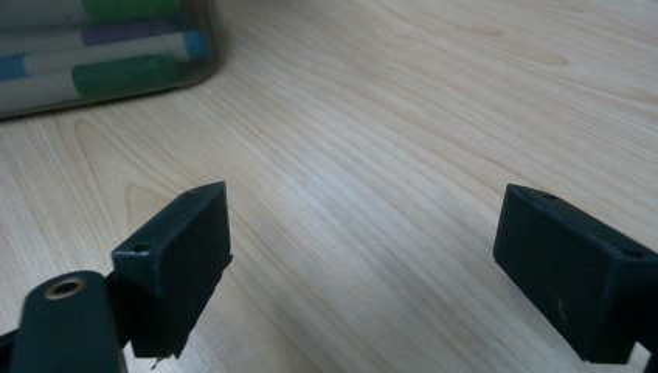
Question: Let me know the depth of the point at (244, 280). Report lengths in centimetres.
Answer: Roughly 12.5 centimeters

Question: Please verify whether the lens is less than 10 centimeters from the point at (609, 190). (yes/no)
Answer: No

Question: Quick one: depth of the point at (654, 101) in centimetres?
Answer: Roughly 17.5 centimeters

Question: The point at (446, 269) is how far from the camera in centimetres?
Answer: Roughly 12.6 centimeters

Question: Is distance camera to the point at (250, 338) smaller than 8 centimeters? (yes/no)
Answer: No

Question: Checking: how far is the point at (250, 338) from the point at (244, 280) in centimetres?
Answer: Roughly 2.0 centimeters

